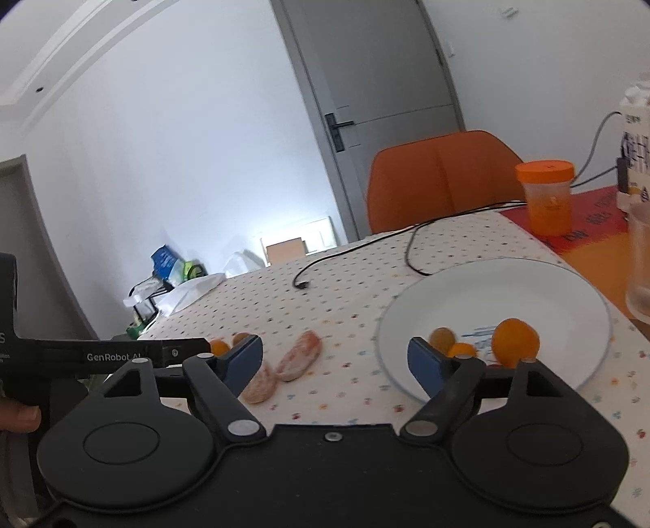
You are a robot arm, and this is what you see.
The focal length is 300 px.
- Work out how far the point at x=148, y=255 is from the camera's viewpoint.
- ~1.99 m.
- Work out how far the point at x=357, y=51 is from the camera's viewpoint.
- ~1.44 m.
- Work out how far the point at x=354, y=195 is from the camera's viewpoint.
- ~1.78 m.
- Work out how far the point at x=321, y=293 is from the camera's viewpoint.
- ~0.46 m.
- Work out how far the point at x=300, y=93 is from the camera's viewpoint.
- ~1.56 m.
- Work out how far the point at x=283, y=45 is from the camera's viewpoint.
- ~1.44 m.
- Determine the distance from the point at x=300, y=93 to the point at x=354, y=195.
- ~0.71 m.
